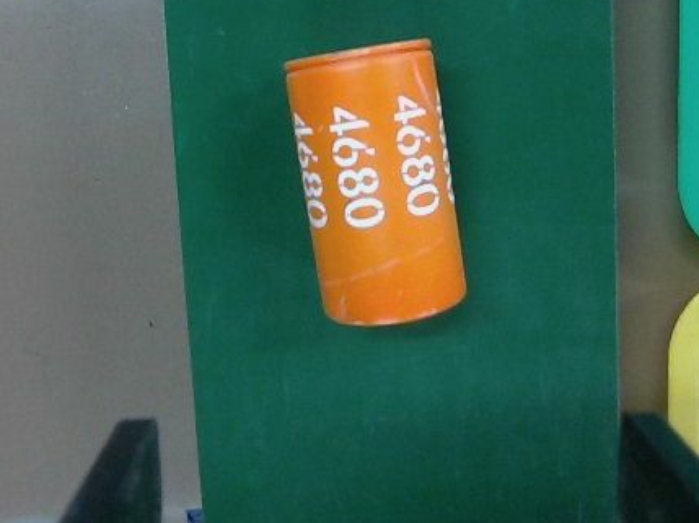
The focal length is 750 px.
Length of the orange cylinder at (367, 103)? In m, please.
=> around 0.083 m
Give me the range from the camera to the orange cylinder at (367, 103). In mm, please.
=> around 216 mm
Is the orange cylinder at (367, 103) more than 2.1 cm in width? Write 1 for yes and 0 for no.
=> 1
